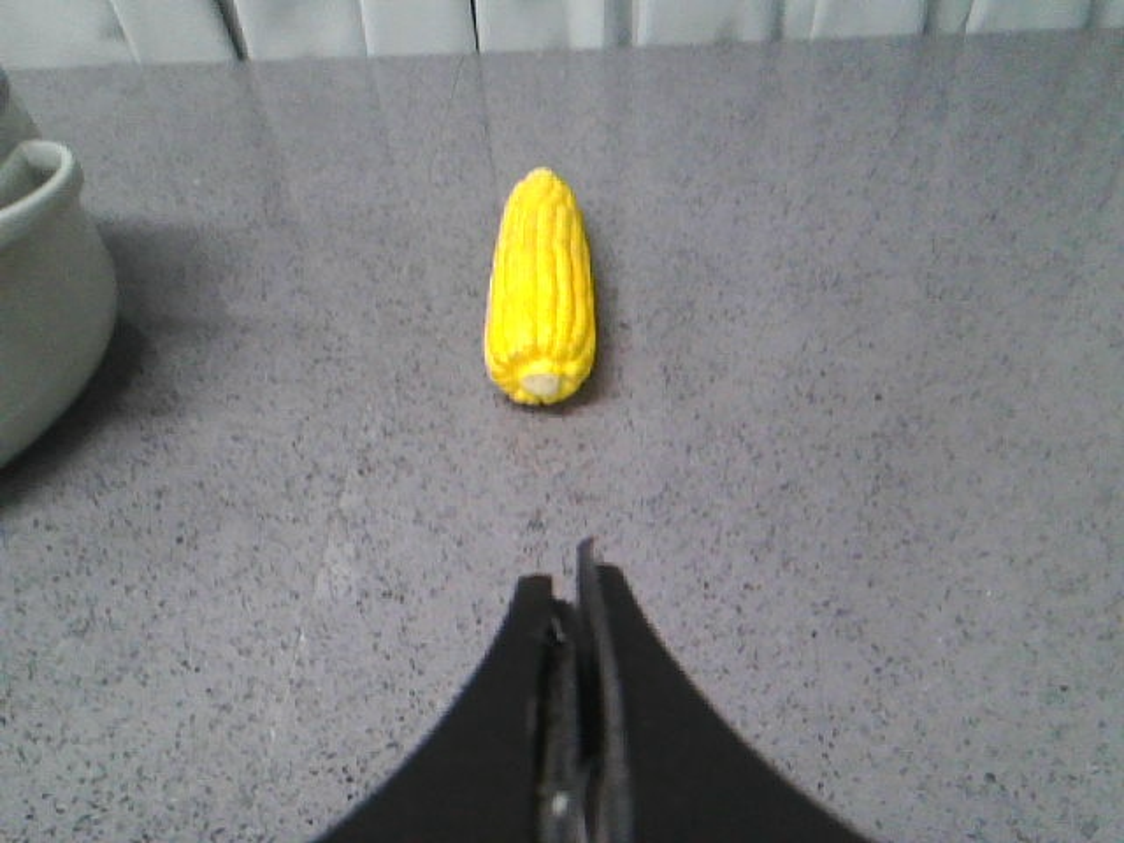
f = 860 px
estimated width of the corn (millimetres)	48
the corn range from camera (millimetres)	380
